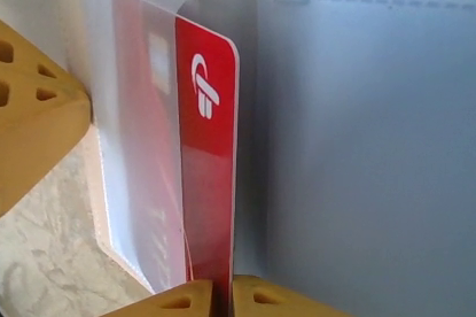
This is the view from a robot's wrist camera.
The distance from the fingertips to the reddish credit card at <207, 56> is 2.0 inches.
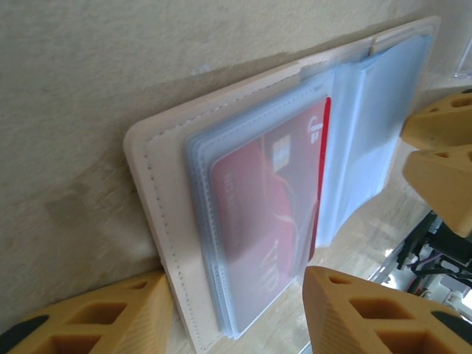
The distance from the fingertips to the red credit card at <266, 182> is 1.3 inches.
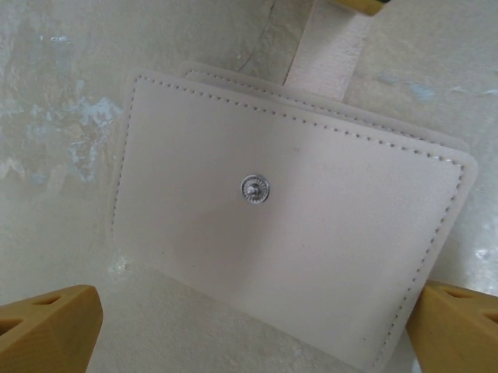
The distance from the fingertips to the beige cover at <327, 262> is 1.0 inches.
